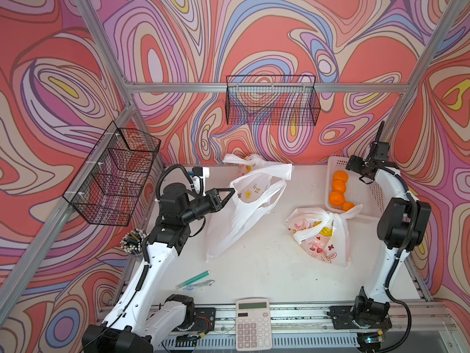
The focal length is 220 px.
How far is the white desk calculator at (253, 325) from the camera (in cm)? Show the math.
Physical size ≈ 11.9 cm
Edge pixels: (235, 325), (271, 325)
Size in the image = 271 − 235 = 36 px
Depth = focal length × physical size / size in the image = 220 × 11.9 / 36 = 72.7 cm
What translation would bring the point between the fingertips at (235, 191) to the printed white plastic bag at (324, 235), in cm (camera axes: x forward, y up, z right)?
13.5, -17.0, 33.3
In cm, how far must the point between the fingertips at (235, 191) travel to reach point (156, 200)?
24.4
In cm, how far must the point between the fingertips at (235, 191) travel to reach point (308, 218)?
32.3
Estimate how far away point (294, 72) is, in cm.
89.6
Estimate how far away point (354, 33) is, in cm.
79.2
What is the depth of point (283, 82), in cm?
92.7
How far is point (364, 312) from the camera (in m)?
0.665
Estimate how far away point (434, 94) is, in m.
0.802
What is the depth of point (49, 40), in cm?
57.8
